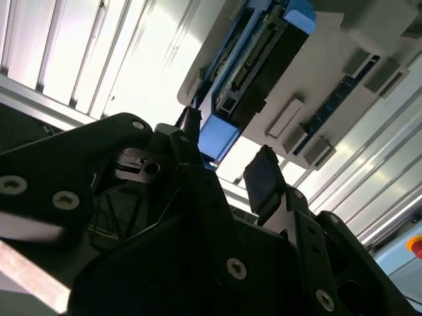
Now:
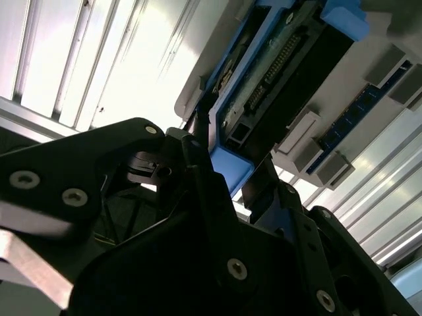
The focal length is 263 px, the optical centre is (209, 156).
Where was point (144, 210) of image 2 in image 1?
[146, 205]
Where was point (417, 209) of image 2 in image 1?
[396, 190]
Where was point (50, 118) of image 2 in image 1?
[68, 105]
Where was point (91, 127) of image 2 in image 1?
[103, 114]
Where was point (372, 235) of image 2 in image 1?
[356, 216]
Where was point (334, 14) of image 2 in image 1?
[291, 15]
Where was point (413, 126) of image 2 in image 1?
[388, 113]
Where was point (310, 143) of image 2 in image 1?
[296, 128]
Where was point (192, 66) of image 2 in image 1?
[192, 59]
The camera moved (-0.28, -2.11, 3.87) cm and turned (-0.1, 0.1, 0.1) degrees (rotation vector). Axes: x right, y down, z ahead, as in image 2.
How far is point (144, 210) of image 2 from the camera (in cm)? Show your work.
In image 1: (146, 205)
Lens distortion: small
Without the rotation = (146, 205) rotated by (0.1, -0.1, -0.1) degrees = (146, 205)
Shift in y = 205 − 210 = -5 px, too small to triangulate
Depth ≈ 137.4 cm
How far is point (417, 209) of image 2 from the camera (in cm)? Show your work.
In image 1: (396, 190)
Lens distortion: small
Without the rotation = (396, 190) rotated by (0.1, -0.1, -0.1) degrees = (395, 189)
Shift in x = 395 − 417 = -22 px
Pixels from centre = 395 − 209 = 186 px
Depth = (focal length × move right − pixels from centre × move ahead) / shift = (263 × (-0.28) − 186 × 3.87) / (-22) = (-73.64 − 719.82) / (-22) = -793.46 / (-22) = 36.1 cm
